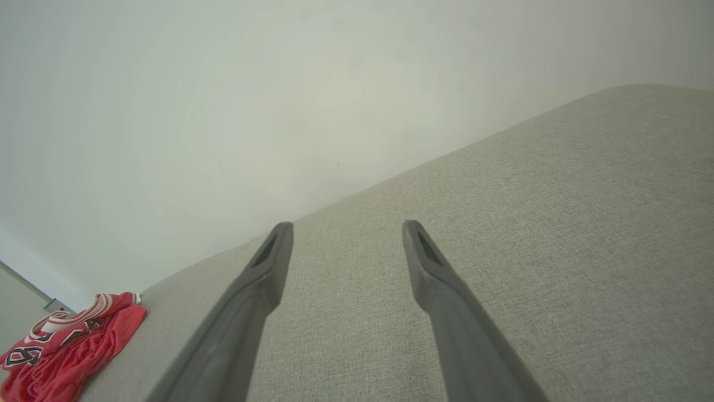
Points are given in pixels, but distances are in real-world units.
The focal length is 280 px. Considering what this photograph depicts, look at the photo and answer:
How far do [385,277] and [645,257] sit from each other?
186 mm

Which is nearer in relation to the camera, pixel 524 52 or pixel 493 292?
pixel 493 292

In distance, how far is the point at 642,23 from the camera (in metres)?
0.451

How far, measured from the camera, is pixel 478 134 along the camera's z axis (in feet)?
1.917

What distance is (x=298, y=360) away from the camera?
232 mm

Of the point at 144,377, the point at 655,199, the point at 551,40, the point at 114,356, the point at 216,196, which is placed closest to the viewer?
the point at 655,199

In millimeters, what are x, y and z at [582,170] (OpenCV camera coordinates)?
(214, -50, 255)

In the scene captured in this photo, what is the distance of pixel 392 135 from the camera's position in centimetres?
59.8

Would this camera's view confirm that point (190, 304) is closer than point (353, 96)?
Yes

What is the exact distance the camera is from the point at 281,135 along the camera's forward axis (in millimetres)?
615

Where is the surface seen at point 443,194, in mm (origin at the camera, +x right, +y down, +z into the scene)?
(102, -35, 326)

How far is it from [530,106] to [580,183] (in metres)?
0.395

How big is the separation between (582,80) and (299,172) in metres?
0.618

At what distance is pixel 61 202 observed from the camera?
0.759 meters

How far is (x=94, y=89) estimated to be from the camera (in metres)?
0.589

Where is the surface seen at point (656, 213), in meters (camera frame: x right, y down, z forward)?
(0.217, -0.007, 0.188)

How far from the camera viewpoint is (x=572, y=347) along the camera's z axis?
0.154 m

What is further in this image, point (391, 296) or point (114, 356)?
point (114, 356)

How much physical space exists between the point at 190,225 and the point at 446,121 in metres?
0.726

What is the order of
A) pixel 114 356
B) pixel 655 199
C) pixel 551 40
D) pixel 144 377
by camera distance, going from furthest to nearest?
pixel 551 40
pixel 114 356
pixel 144 377
pixel 655 199

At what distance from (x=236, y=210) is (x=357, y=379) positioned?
0.642 m

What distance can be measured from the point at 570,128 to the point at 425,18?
327 mm

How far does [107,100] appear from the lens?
600mm
